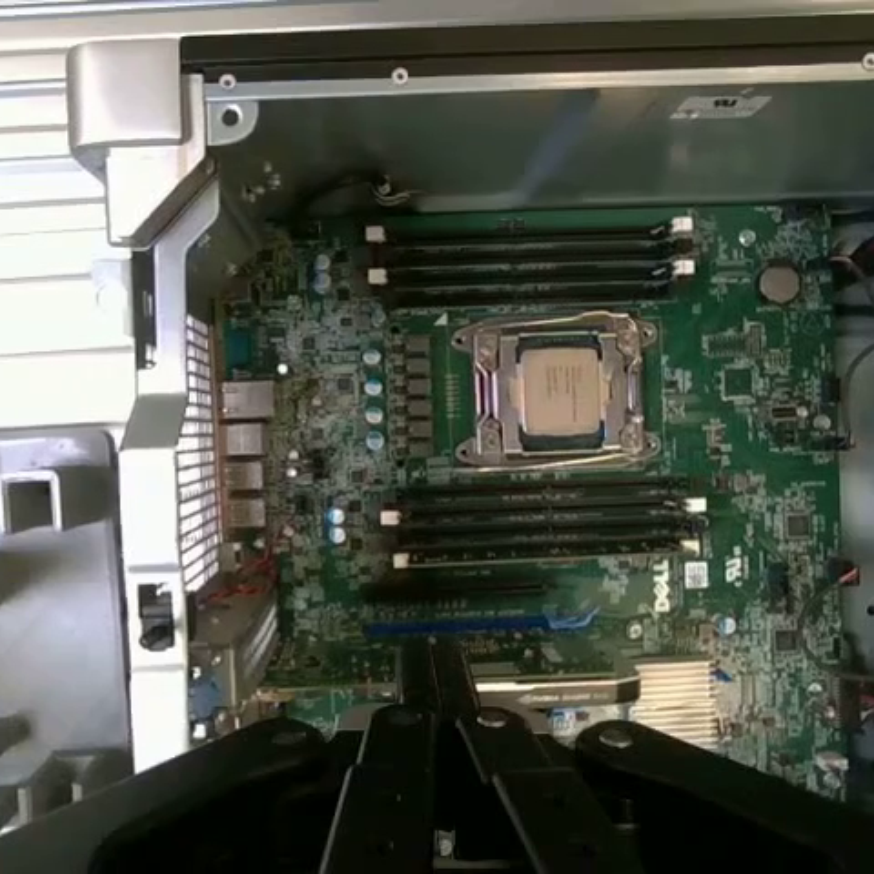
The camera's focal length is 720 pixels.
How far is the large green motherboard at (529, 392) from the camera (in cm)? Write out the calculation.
Actual size ≈ 23.0 cm
Opposite edges: (525, 213), (538, 707)
Size in the image = √((538 - 525)² + (707 - 213)²) = 494 px
Distance from the camera = focal length × actual size / size in the image = 720 × 23.0 / 494 = 33.5 cm
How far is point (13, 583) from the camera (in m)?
0.373
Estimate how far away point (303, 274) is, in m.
0.357
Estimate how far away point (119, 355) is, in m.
0.378
